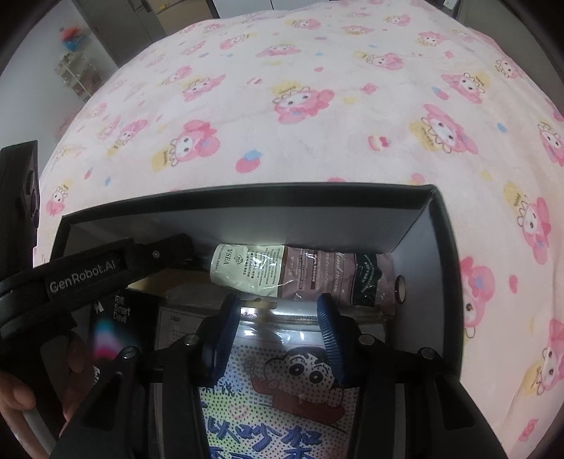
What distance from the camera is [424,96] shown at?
0.20m

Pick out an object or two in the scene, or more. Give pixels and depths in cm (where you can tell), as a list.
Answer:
- black Smart Devil carton [120,312]: 15.6 cm
- black open box [247,192]: 9.8 cm
- pink cartoon-print blanket [317,106]: 23.0 cm
- cartoon-printed clear packet [282,388]
- cluttered shelf [74,70]

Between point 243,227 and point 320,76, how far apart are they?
0.28 meters

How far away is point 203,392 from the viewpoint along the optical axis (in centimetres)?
12.5

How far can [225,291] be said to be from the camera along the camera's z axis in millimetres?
161

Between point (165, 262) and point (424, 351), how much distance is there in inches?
6.04

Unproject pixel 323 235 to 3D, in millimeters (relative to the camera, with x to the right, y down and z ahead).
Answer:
(25, -4, 128)

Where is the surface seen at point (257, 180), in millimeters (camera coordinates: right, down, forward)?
(-22, -60, 206)

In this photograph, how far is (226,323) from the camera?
0.307ft

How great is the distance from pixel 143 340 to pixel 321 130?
271 millimetres

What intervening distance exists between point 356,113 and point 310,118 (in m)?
0.06

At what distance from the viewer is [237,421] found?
0.370ft

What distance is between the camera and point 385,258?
139 millimetres

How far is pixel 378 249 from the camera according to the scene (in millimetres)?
136

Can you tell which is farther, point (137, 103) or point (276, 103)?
point (137, 103)

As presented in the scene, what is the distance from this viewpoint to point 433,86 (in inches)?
8.05

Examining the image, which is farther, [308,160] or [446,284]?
[308,160]

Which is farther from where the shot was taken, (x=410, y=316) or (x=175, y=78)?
(x=175, y=78)
